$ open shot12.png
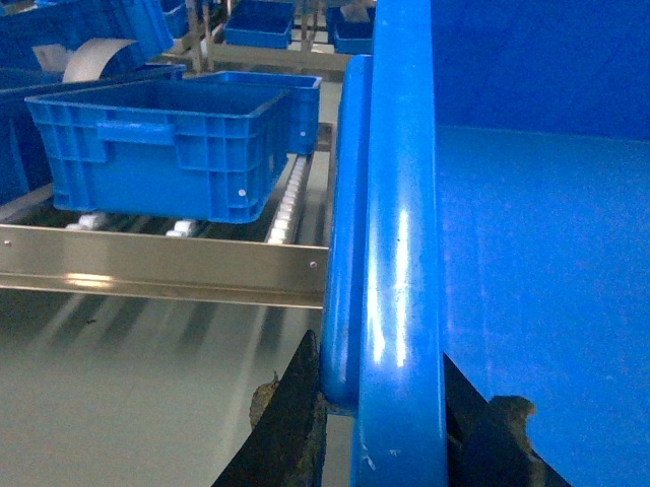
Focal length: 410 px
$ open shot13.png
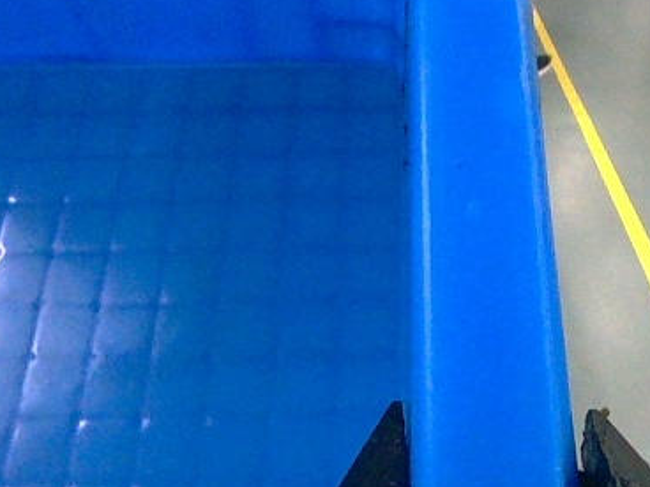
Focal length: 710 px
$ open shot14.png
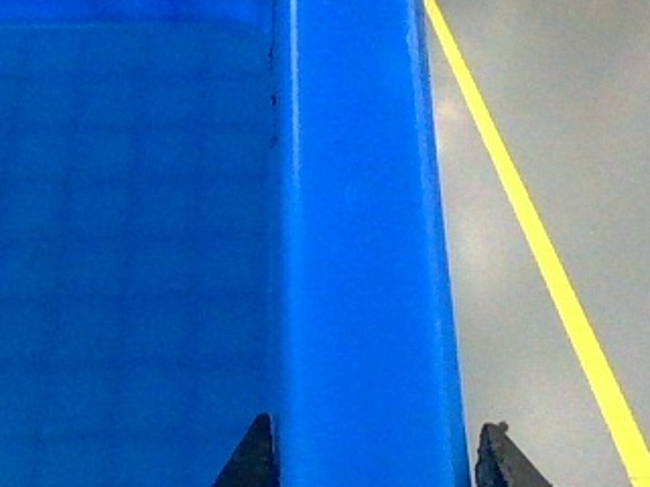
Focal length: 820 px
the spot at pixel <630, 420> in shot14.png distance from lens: 60.3 inches.
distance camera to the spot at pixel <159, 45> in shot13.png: 11.5 inches.
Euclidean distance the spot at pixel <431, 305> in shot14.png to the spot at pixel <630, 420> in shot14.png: 62.4 inches.
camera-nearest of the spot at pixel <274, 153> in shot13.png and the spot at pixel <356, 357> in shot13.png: The spot at pixel <356, 357> in shot13.png.
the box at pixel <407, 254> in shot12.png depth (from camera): 3.3 inches.
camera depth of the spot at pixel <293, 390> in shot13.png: 9.4 inches.
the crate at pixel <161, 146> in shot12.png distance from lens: 23.1 inches.
